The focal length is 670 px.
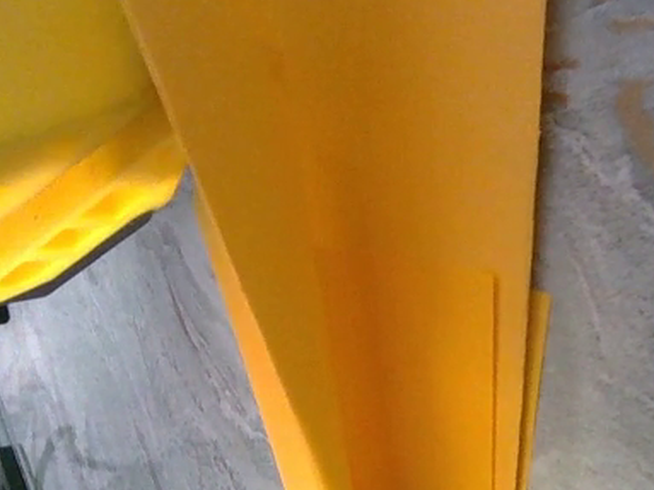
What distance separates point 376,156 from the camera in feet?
0.296

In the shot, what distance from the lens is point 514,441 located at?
76 mm

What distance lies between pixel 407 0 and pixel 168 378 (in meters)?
0.130

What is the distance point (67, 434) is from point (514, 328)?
0.276 m

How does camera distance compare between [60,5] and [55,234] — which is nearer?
[60,5]

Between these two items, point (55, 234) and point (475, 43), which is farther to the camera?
point (55, 234)

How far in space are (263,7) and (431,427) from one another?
65 mm

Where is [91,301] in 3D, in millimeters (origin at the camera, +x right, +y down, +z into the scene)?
(-88, 22, 252)

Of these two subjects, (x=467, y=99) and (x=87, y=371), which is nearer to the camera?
(x=467, y=99)

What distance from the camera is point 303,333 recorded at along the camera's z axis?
0.092 meters

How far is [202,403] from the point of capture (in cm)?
16.1

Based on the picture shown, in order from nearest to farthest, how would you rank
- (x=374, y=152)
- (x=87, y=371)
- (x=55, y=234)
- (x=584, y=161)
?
(x=584, y=161), (x=374, y=152), (x=55, y=234), (x=87, y=371)

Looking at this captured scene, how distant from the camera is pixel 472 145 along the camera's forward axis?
7.9 centimetres

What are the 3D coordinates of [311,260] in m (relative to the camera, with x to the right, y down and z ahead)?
(-0.002, 0.002, 0.099)

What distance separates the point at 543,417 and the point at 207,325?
9.9 cm

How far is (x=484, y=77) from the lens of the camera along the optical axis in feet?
0.255

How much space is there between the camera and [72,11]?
7.9cm

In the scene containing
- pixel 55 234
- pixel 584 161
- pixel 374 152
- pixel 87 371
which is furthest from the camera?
pixel 87 371

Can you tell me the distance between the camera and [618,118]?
2.61 inches

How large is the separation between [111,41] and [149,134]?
0.053 feet

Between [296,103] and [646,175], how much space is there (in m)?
0.052

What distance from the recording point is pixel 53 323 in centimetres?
31.6

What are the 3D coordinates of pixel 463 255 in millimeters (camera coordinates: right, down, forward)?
(17, 1, 81)
